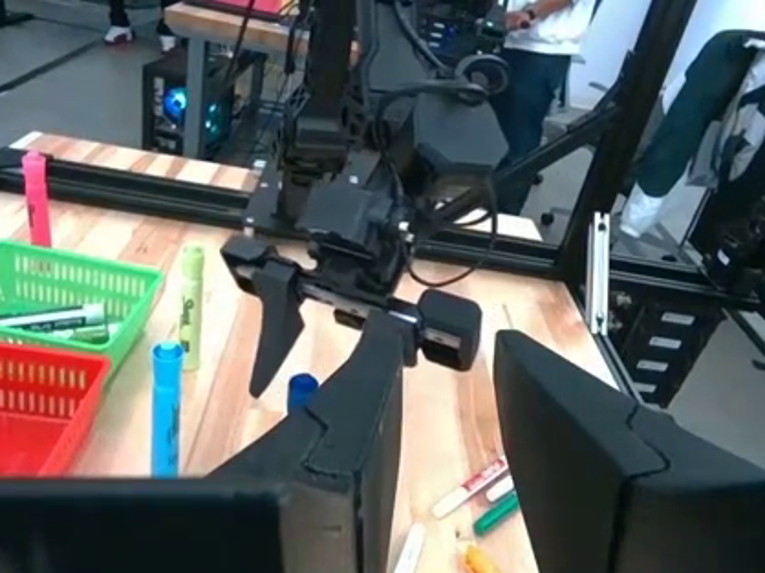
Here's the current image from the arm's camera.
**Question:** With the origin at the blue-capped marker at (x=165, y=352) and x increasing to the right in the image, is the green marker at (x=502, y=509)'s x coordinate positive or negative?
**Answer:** Positive

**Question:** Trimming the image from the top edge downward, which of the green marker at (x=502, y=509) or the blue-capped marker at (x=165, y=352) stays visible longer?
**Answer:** The green marker

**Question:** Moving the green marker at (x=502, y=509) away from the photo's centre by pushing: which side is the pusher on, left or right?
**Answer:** Left

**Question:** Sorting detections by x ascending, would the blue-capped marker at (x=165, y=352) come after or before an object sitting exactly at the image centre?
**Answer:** Before

